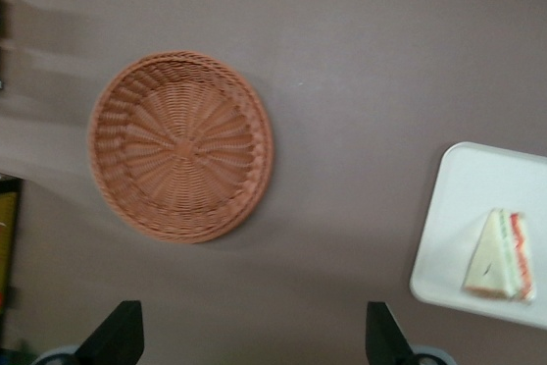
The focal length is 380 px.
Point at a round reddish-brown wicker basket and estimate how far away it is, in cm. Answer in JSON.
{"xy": [178, 146], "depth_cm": 62.2}
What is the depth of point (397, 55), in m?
0.588
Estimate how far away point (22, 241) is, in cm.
68.3
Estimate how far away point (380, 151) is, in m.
0.609
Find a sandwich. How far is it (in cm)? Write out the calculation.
Position in the image: (499, 257)
Edge pixels: (497, 299), (509, 212)
Span in the image = √((509 − 497)² + (299 − 212)²) = 88 px
Physical span ≈ 13.7 cm
Distance = focal length × physical span / span in the image = 380 × 13.7 / 88 = 59.2 cm
